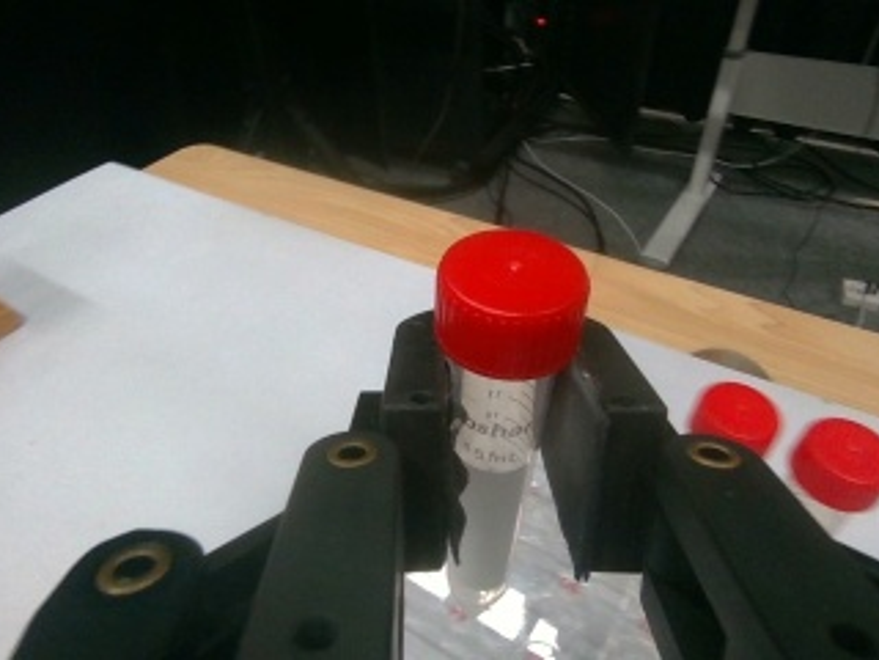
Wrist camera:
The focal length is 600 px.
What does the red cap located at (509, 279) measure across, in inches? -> 0.7 inches.
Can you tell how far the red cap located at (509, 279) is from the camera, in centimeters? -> 7.1 centimeters.
